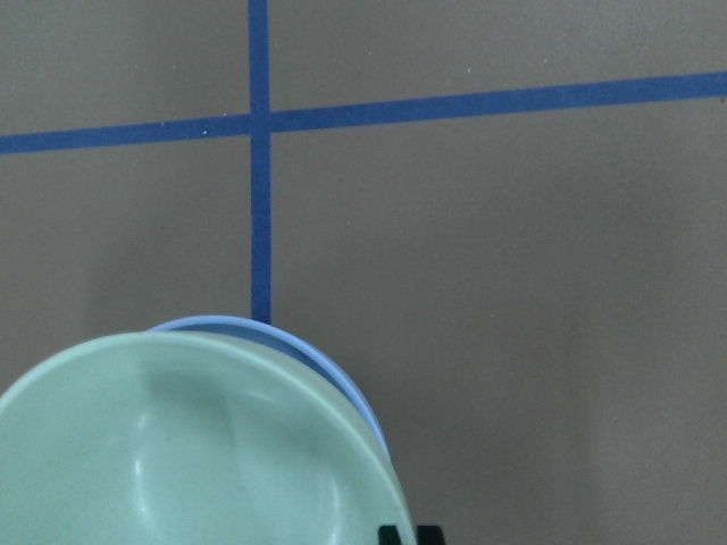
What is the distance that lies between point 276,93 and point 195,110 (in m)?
0.043

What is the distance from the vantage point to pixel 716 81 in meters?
0.216

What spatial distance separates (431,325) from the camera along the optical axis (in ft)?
0.772

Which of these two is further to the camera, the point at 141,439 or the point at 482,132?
the point at 482,132

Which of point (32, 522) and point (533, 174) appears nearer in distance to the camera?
point (32, 522)

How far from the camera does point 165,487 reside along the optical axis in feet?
0.649

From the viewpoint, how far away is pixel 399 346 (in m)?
0.238

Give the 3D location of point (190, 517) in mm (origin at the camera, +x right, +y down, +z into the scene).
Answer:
(-66, 93, 198)

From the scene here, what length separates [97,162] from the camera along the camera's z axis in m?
0.271

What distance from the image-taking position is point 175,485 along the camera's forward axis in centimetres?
19.8

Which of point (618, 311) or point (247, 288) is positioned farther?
point (247, 288)

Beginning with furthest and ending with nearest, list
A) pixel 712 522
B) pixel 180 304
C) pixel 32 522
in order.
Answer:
pixel 180 304 > pixel 712 522 > pixel 32 522

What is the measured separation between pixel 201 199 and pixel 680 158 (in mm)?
217

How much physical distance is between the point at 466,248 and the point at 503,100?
0.068 metres

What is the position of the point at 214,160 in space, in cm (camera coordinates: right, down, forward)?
(-7.4, -5.4, 25.8)

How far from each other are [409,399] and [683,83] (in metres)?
0.178

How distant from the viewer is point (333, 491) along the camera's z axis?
0.189 meters

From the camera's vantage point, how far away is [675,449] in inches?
8.44

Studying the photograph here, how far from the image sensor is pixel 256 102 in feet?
0.837

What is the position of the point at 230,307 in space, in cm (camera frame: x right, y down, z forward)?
(-6.5, 1.8, 25.4)

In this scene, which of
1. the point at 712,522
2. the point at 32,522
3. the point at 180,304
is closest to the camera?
the point at 32,522

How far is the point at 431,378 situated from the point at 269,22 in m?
0.187

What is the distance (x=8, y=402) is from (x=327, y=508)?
0.113 metres
